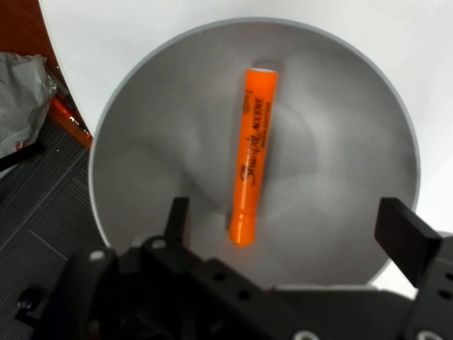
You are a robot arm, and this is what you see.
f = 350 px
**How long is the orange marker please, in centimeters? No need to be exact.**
approximately 12 centimeters

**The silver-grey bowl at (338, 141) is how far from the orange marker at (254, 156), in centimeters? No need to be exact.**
approximately 6 centimeters

